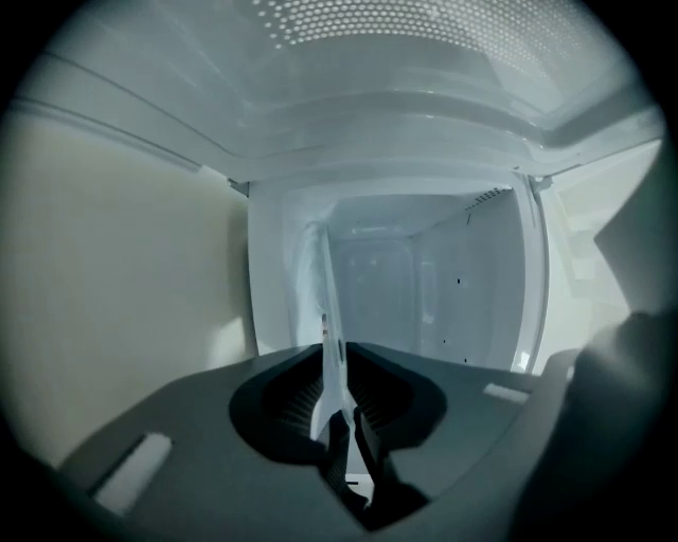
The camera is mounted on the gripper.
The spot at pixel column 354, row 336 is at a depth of 12.1 inches.
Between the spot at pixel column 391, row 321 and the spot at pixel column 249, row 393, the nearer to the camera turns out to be the spot at pixel column 249, row 393.
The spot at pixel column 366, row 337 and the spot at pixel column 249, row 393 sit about 11.3 inches from each other.
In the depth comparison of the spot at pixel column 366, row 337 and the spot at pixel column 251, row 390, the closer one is the spot at pixel column 251, row 390.
